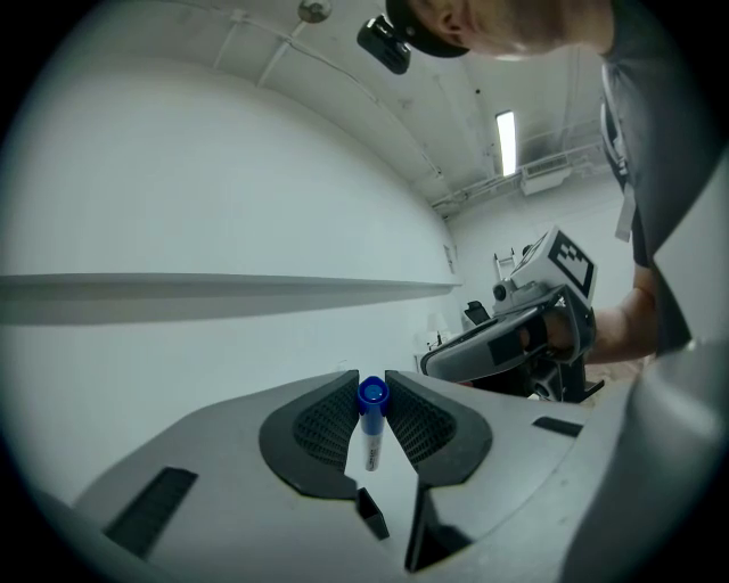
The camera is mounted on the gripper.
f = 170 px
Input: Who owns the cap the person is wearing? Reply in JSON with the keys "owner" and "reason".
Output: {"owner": null, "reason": "The photo doesn't show who owns the cap."}
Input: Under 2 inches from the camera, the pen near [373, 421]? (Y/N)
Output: N
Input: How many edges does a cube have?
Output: A cube has 12 edges.
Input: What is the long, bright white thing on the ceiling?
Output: It is a ceiling light.
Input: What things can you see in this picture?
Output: I can see gripper jaws holding a blue and white marker, a person in a dark cap and grey shirt, a handheld device with a black and white square marker, a white wall and a ceiling light.
